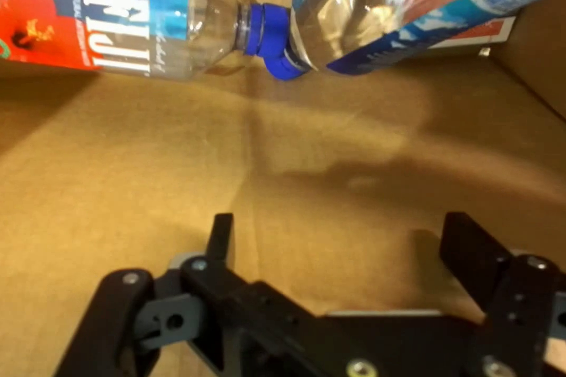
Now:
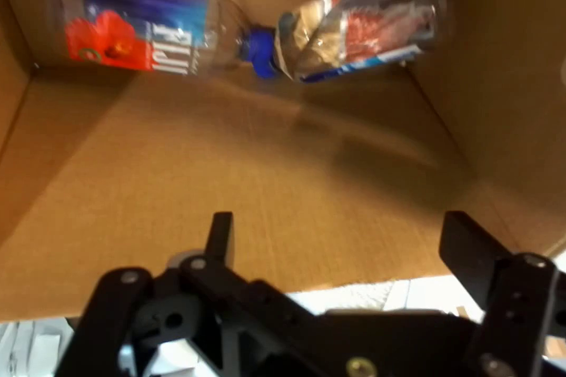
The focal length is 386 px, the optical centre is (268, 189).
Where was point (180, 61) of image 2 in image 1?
[136, 51]
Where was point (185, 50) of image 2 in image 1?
[140, 30]
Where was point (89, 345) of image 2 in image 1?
on the gripper
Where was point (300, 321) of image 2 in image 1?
on the gripper
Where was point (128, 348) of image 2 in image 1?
on the gripper
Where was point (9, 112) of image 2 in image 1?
out of view
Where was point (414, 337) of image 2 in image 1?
on the gripper
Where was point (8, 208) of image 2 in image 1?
out of view
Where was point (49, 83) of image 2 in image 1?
out of view
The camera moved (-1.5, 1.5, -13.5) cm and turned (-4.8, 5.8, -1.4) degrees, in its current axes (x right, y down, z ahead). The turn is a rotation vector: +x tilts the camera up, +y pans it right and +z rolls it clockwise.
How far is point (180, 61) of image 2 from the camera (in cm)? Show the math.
Match in image 1: (136, 51)
Lens distortion: small
Without the rotation = (136, 51) rotated by (4.8, -5.8, 1.4) degrees = (89, 3)
Shift in x = 89 - 180 = -91 px
Pixels from centre = 89 - 268 = -179 px
Depth = (focal length * move right - pixels from centre * move ahead) / shift = (386 * (-1.5) - (-179) * (-13.5)) / (-91) = (-579 - 2416.5) / (-91) = -2995.5 / (-91) = 32.9 cm
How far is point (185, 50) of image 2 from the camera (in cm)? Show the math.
Match in image 1: (140, 30)
Lens distortion: small
Without the rotation = (140, 30) rotated by (4.8, -5.8, 1.4) degrees = (93, -21)
Shift in x = 93 - 185 = -92 px
Pixels from centre = 93 - 268 = -175 px
Depth = (focal length * move right - pixels from centre * move ahead) / shift = (386 * (-1.5) - (-175) * (-13.5)) / (-92) = (-579 - 2362.5) / (-92) = -2941.5 / (-92) = 32.0 cm
